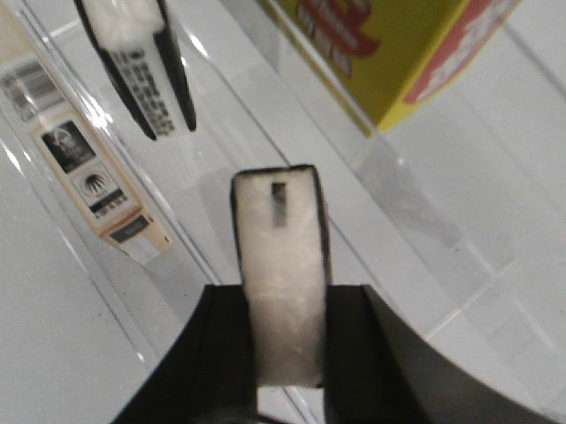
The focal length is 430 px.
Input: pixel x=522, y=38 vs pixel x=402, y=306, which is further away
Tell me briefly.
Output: Pixel x=522, y=38 is deeper.
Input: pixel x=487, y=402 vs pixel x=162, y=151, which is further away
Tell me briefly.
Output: Pixel x=162, y=151 is deeper.
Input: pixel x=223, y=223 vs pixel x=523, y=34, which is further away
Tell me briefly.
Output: Pixel x=523, y=34 is deeper.
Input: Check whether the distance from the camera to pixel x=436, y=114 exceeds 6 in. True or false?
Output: true
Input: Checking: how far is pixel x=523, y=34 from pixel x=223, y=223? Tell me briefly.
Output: Approximately 10.9 in.
